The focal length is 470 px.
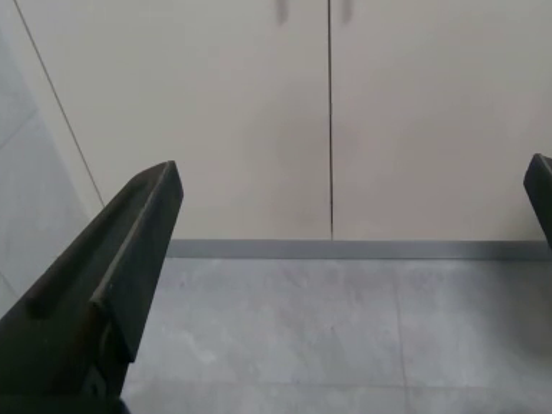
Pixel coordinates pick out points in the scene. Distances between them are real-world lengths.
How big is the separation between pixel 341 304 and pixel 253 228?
0.748 feet

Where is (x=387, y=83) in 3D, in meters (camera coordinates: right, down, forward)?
(0.161, -0.176, 0.648)

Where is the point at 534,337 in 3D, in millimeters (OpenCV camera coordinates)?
(475, 241, 810)

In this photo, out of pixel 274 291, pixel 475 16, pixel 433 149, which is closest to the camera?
pixel 475 16

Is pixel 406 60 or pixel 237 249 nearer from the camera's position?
pixel 406 60

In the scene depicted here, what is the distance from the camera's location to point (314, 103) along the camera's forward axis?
0.68 metres

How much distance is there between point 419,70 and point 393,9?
9.7 centimetres

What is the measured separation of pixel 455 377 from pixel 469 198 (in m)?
0.31

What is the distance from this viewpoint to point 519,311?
850mm

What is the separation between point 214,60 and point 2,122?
11.52 inches

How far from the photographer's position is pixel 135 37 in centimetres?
63.6

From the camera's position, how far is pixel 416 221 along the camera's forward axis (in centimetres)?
83.2

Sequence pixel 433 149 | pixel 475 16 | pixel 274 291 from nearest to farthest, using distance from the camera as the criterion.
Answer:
pixel 475 16
pixel 433 149
pixel 274 291

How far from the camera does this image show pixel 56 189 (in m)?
0.77

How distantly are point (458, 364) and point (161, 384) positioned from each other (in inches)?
20.22

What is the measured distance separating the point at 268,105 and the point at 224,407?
1.620 feet

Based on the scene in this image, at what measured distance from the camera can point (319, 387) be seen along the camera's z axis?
785mm

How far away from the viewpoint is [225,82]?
26.37 inches

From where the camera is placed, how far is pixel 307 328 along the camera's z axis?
86.8cm

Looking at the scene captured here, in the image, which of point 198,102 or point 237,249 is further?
point 237,249

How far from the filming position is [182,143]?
75.1cm

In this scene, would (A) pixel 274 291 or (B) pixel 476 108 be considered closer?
(B) pixel 476 108

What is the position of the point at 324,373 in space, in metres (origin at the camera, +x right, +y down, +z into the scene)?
(0.086, 0.288, 0.803)
